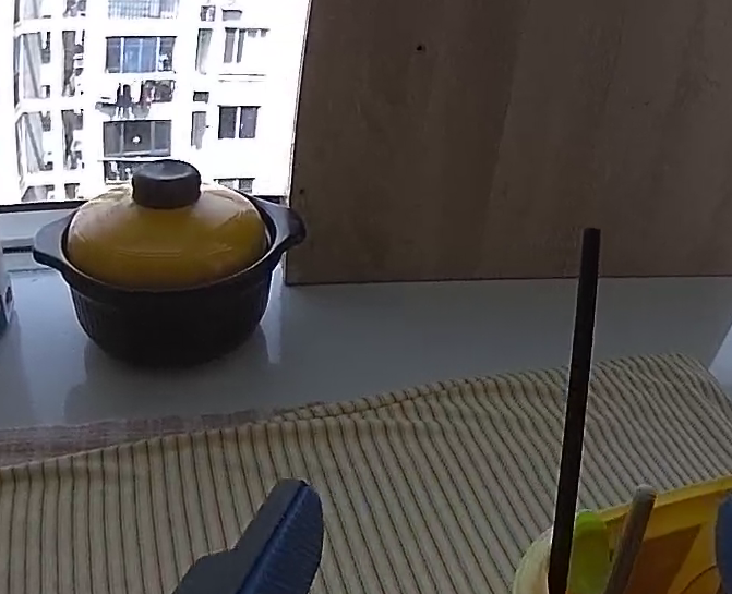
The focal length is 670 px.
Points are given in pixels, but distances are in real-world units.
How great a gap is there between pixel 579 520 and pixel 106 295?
0.323 meters

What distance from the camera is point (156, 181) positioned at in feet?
1.418

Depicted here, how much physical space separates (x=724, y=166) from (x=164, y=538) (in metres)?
0.625

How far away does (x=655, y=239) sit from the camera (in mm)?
650

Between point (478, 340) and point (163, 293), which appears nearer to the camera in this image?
point (163, 293)

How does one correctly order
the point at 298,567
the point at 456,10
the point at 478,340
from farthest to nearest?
1. the point at 478,340
2. the point at 456,10
3. the point at 298,567

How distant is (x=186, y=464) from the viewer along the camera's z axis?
1.252ft

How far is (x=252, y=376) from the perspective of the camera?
0.466 metres

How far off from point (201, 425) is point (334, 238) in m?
0.211

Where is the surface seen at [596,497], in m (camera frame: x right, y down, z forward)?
(0.140, 0.126, 0.388)

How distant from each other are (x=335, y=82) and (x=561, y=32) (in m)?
0.193

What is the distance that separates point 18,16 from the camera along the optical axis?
0.495 metres

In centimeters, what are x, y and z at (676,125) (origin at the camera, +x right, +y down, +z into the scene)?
(29.5, -17.1, 58.7)

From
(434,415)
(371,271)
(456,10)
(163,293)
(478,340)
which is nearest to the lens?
(163,293)

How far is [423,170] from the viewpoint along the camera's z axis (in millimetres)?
551

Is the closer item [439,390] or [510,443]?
[510,443]

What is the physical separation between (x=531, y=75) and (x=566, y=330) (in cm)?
22.2

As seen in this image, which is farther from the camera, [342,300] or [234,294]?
[342,300]

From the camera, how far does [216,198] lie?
1.547 ft

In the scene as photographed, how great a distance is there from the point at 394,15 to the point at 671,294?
40.2cm

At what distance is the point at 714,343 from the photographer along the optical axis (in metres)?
0.572

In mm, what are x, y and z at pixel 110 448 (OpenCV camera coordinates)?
(-157, 88, 379)

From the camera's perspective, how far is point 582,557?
19.4cm
